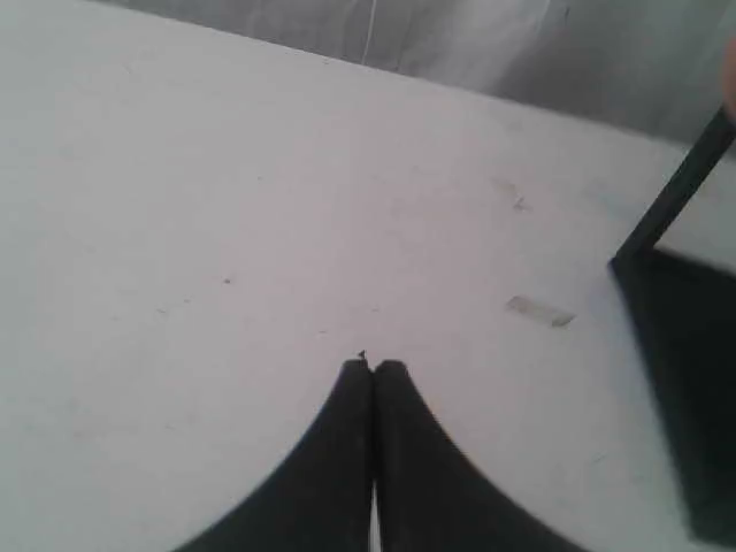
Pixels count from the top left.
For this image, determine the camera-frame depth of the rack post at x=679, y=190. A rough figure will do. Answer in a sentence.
The z-distance from the camera to the rack post at x=679, y=190 is 426 millimetres.
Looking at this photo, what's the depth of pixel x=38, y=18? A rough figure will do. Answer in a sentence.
Looking through the camera, pixel x=38, y=18 is about 552 millimetres away.
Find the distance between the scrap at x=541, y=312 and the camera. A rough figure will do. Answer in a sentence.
From the viewpoint of this photo, the scrap at x=541, y=312 is 418 millimetres away.
